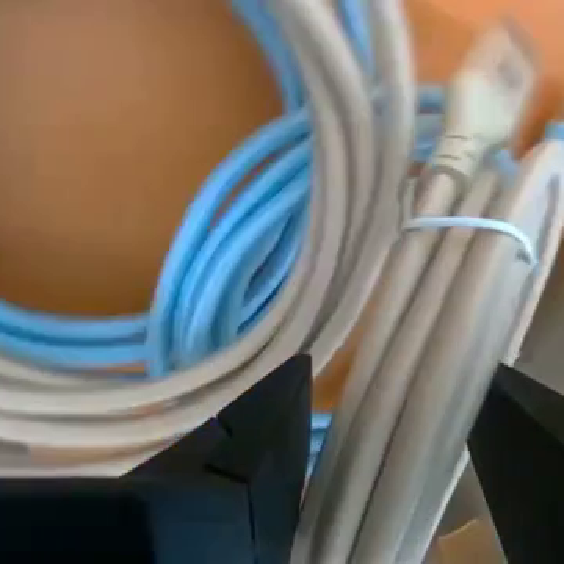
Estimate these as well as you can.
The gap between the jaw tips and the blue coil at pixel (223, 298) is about 5.4 centimetres.
